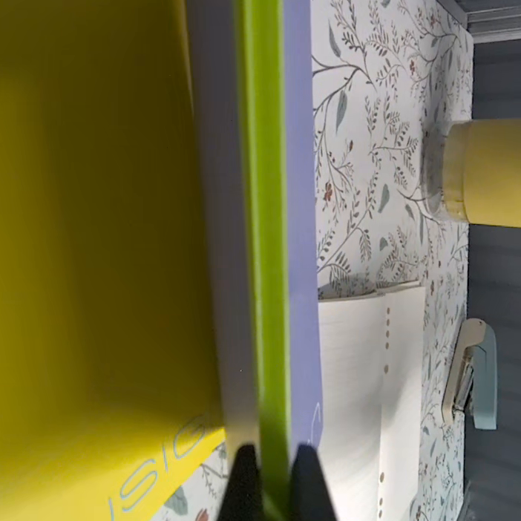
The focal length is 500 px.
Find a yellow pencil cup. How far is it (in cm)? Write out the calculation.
Location: (516, 164)
Opposite edges: (511, 226), (515, 119)
Size in the image = √((515 − 511)² + (226 − 119)²) = 107 px
Actual size ≈ 10.5 cm
Distance = focal length × actual size / size in the image = 500 × 10.5 / 107 = 49.1 cm
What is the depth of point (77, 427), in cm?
17.6
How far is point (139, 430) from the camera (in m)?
0.20
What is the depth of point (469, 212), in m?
0.55
